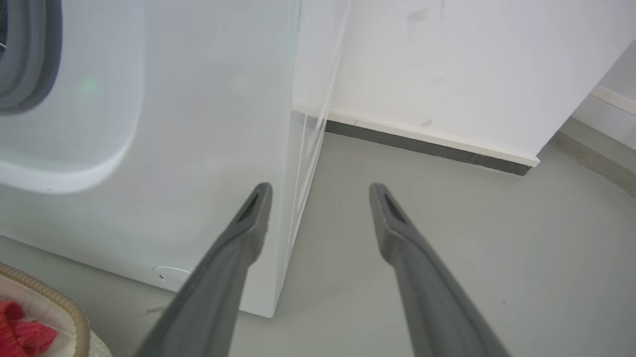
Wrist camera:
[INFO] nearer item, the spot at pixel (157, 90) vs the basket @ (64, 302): the spot at pixel (157, 90)
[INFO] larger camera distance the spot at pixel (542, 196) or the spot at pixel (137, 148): the spot at pixel (542, 196)
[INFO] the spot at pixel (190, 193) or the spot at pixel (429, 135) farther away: the spot at pixel (429, 135)
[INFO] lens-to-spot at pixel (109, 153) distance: 20.2 cm
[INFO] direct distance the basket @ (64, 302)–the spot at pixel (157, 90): 28.1 cm
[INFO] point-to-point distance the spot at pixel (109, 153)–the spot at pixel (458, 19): 73.5 cm
